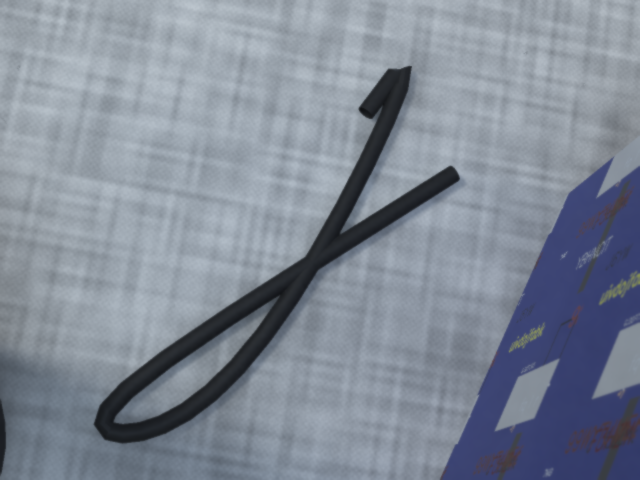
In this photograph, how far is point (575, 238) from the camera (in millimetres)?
404

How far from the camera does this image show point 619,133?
46.4 cm

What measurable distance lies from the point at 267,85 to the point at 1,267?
0.112 metres

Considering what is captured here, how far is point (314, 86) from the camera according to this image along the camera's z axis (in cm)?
45.1

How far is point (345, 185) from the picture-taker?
1.441 feet

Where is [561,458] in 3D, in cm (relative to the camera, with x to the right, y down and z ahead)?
(5.8, 5.2, 30.1)

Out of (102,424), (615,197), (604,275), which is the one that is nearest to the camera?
(604,275)

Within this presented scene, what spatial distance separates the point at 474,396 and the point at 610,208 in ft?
0.294

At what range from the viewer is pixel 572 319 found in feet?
1.170

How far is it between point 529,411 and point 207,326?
0.118 m

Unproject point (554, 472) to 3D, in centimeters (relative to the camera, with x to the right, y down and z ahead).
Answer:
(5.6, 5.6, 30.1)

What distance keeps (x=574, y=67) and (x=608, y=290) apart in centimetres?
15.5

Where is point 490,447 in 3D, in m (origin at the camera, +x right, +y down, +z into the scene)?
(0.051, 0.062, 0.376)

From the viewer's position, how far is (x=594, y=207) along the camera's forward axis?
0.400 meters

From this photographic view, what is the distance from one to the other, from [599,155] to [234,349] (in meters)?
0.152

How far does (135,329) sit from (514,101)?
16.0 cm

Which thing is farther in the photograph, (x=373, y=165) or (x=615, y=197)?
(x=373, y=165)

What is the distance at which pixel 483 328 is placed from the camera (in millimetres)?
439

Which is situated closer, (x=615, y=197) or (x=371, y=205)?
(x=615, y=197)

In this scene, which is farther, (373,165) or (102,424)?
(373,165)

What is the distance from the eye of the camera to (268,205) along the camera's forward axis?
1.436ft

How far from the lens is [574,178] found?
457 mm

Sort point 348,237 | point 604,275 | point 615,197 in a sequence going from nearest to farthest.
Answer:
point 604,275
point 615,197
point 348,237
